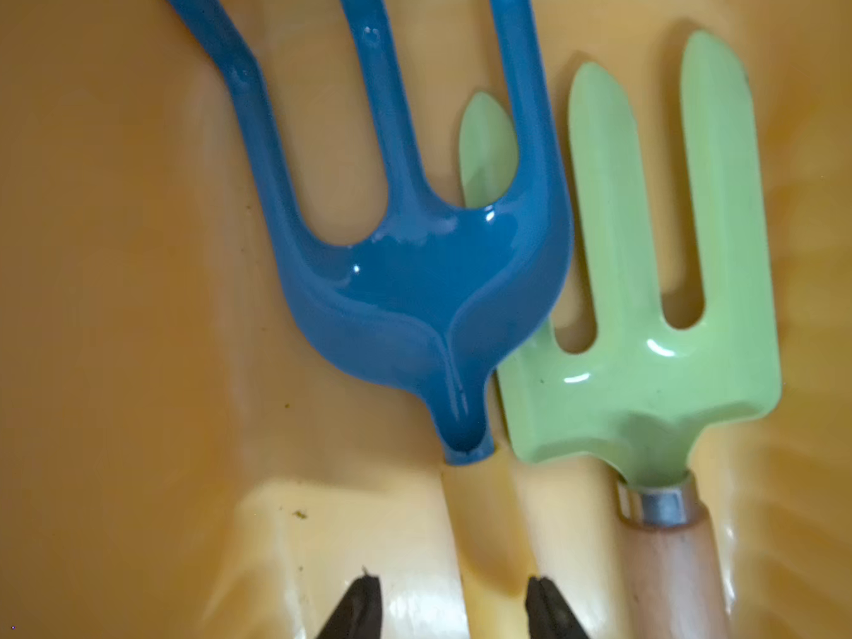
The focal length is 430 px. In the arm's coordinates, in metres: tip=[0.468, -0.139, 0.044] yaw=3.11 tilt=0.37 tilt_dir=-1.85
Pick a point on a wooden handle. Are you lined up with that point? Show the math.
Wooden handle: at (670, 558)
Going straight down, the gripper lands at: (452, 574)
Error right in the image ≈ 0.054 m
Error up in the image ≈ 0.003 m
Image right, in the arm's axes = (cos(yaw), sin(yaw)) = (cos(3.11), sin(3.11)) = (-1.000, 0.032)
Image up, in the arm's axes = (-sin(yaw), cos(yaw)) = (-0.032, -1.000)
Move = error right * image right + error up * image up = 0.054 * (-1.000, 0.032) + 0.003 * (-0.032, -1.000) = (-0.054, -0.001) m
New position = tip + move = (0.468, -0.139) + (-0.054, -0.001) = (0.414, -0.140) m
Length of the move = sqrt((-0.054)^2 + (-0.001)^2) = 0.054 m
Lined up (within 0.02 m)? 0.054 >= 0.02, so no
